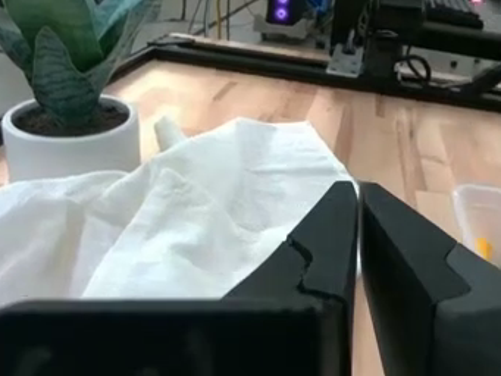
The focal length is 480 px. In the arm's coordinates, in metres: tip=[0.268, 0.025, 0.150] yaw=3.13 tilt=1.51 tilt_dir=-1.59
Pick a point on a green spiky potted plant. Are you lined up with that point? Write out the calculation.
Green spiky potted plant: at (60, 25)
Where the gripper would land if lowered straight down: below the picture
Error right in the picture: about -0.175 m
Error up in the picture: about 0.216 m
Picture right, in the arm's axes = (cos(yaw), sin(yaw)) = (cos(3.13), sin(3.13)) = (-1.000, 0.012)
Picture up, in the arm's axes = (-sin(yaw), cos(yaw)) = (-0.012, -1.000)
Move = error right * picture right + error up * picture up = -0.175 * (-1.000, 0.012) + 0.216 * (-0.012, -1.000) = (0.172, -0.218) m
Target = tip + move = (0.268, 0.025) + (0.172, -0.218) = (0.440, -0.193) m
Distance to move = sqrt(0.172^2 + (-0.218)^2) = 0.278 m
Lined up (within 0.02 m)? 0.278 >= 0.02, so no
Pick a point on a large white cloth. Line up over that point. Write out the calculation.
Large white cloth: at (134, 216)
Where the gripper would land if lowered straight down: below the picture
Error right in the picture: about -0.120 m
Error up in the picture: about 0.188 m
Picture right, in the arm's axes = (cos(yaw), sin(yaw)) = (cos(3.13), sin(3.13)) = (-1.000, 0.012)
Picture up, in the arm's axes = (-sin(yaw), cos(yaw)) = (-0.012, -1.000)
Move = error right * picture right + error up * picture up = -0.120 * (-1.000, 0.012) + 0.188 * (-0.012, -1.000) = (0.118, -0.189) m
Target = tip + move = (0.268, 0.025) + (0.118, -0.189) = (0.386, -0.164) m
Distance to move = sqrt(0.118^2 + (-0.189)^2) = 0.223 m
Lined up before moving (within 0.02 m)? 0.223 >= 0.02, so no
